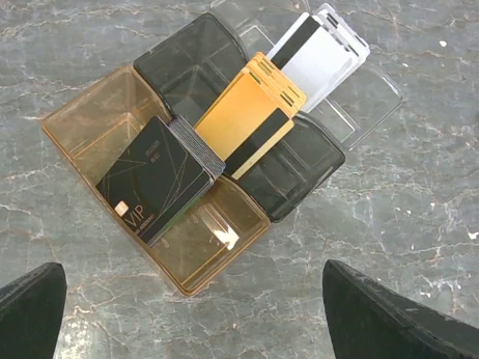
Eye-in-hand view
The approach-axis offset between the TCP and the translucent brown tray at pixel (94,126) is 22 cm.
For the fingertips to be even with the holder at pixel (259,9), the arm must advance 35 cm.
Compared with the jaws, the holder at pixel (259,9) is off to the right.
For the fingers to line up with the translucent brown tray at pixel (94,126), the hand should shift 8 cm to the left.
